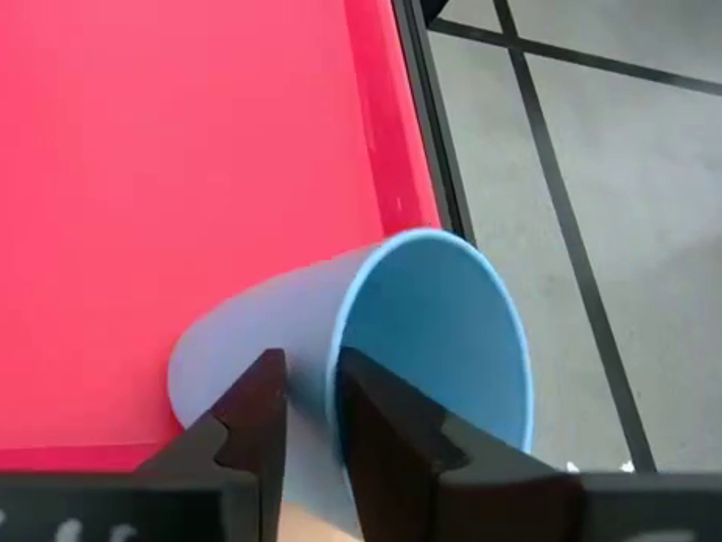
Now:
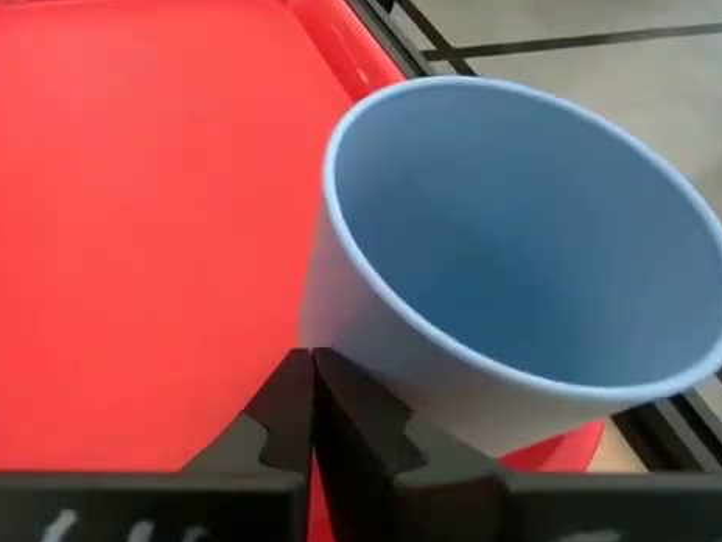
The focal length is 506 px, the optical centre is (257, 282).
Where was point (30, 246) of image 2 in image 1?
[34, 156]
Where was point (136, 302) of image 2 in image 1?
[111, 235]
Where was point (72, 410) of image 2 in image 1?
[34, 310]
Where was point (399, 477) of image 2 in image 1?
on the gripper
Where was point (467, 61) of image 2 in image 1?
[526, 59]
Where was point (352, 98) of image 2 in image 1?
[362, 102]
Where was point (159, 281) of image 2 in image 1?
[136, 222]
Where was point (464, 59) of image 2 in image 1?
[524, 56]
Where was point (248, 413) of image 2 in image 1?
on the gripper
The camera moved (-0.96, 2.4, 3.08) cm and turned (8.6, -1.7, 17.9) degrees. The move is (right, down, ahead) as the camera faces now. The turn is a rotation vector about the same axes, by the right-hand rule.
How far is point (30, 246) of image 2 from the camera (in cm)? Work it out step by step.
Same point in image 1: (34, 156)
Lens distortion: small
With the camera's turn undone = (34, 156) rotated by (-8.6, 1.7, -17.9) degrees = (39, 304)
Parallax in y = 304 − 246 = 58 px
Pixels from centre = 304 − 282 = 22 px
Depth = (focal length × move down − pixels from centre × move ahead) / parallax = (506 × 2.4 − 22 × 3.08) / 58 = (1214.4 − 67.76) / 58 = 1146.64 / 58 = 19.8 cm
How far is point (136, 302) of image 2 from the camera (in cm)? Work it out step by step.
Same point in image 1: (111, 235)
Lens distortion: small
With the camera's turn undone = (111, 235) rotated by (-8.6, 1.7, -17.9) degrees = (131, 355)
Parallax in y = 355 − 302 = 53 px
Pixels from centre = 355 − 282 = 73 px
Depth = (focal length × move down − pixels from centre × move ahead) / parallax = (506 × 2.4 − 73 × 3.08) / 53 = (1214.4 − 224.84) / 53 = 989.56 / 53 = 18.7 cm
